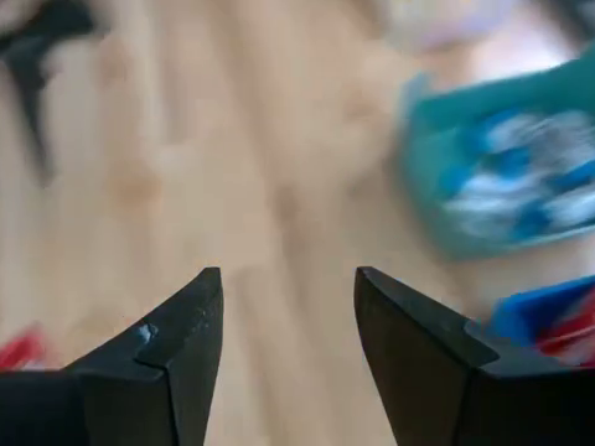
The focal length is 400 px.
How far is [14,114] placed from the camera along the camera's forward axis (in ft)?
1.210

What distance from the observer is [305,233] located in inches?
13.25

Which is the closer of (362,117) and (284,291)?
(284,291)

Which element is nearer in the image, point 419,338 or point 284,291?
point 419,338

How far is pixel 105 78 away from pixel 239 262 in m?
0.241

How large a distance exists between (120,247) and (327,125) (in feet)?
0.705

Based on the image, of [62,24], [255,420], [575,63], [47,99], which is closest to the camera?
[62,24]

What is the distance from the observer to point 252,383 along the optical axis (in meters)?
0.285

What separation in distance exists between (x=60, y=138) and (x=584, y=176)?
45.4 cm

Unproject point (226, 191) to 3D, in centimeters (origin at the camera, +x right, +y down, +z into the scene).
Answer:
(-6.2, -2.7, 34.8)

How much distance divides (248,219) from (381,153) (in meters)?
0.136

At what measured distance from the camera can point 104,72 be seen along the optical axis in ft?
1.298

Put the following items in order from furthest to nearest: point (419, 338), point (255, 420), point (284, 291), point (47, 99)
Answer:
point (47, 99) > point (284, 291) > point (255, 420) > point (419, 338)

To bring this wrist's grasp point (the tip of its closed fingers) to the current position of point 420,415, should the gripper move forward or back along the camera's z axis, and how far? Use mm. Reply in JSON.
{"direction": "back", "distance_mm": 33}

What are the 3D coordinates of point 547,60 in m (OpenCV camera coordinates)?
(0.253, -0.166, 0.432)

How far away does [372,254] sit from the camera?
332 millimetres

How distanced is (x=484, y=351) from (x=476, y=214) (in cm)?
28.6

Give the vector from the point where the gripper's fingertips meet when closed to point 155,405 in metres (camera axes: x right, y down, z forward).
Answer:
(-0.020, 0.006, -0.057)

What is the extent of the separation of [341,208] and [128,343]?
29.3cm

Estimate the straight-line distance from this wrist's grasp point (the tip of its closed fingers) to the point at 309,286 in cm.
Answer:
21.1

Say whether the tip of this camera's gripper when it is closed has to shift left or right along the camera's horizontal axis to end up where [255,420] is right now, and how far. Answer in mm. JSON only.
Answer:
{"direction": "left", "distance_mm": 29}

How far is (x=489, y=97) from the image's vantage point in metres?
0.356

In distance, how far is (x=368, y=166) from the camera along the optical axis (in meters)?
0.367

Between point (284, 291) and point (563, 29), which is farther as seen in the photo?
point (563, 29)

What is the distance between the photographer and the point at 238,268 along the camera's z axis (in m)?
0.320

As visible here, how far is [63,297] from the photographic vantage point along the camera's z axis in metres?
0.300

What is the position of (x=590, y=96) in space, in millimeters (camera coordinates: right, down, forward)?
(239, -104, 351)
